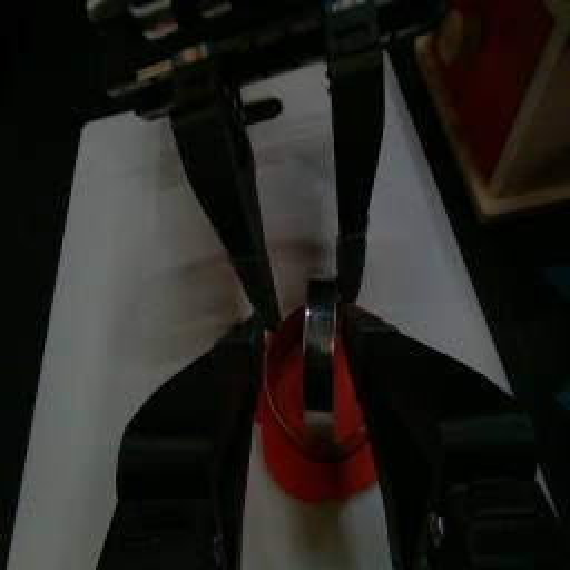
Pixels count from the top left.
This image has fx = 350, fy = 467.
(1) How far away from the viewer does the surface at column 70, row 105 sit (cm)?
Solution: 32.2 centimeters from the camera.
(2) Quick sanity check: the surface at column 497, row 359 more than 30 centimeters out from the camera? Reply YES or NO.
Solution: NO
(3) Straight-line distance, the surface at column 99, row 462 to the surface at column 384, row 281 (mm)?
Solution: Around 186 millimeters.
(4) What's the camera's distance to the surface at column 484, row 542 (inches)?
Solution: 2.5 inches from the camera.
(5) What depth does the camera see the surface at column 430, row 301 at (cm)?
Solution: It's 21.1 centimeters away.
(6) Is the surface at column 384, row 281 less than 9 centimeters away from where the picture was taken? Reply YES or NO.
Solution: NO
